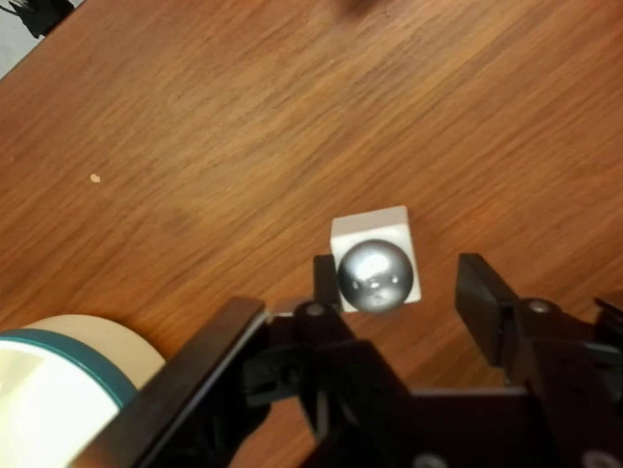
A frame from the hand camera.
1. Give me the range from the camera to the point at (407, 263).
159 millimetres or so.
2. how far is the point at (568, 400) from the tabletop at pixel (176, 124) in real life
~220 millimetres
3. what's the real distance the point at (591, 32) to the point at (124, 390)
It's about 264 millimetres.
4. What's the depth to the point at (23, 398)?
The point at (23, 398) sits about 276 millimetres away.
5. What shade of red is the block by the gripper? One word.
White
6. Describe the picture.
A dark gripper reaches over a brown wood-grain surface toward a small white block with a shiny silver ball on it, with a white and teal round object at the lower left.
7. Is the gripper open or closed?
The gripper is open.
